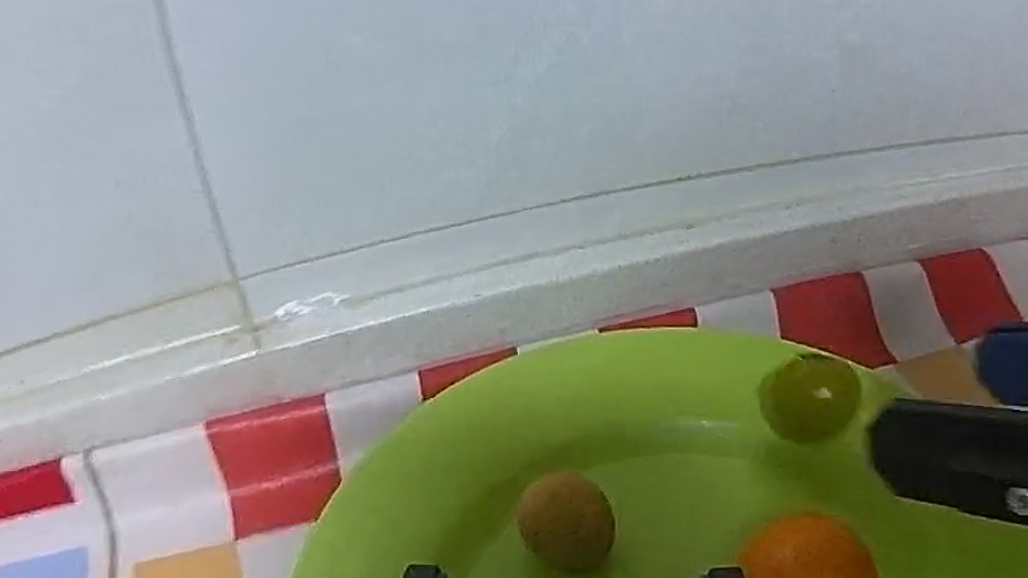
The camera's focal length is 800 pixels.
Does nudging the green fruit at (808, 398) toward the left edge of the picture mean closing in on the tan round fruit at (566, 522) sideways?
yes
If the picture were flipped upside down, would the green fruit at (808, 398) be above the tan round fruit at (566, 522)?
no
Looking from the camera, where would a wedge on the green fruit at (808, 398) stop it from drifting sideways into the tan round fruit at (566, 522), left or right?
left
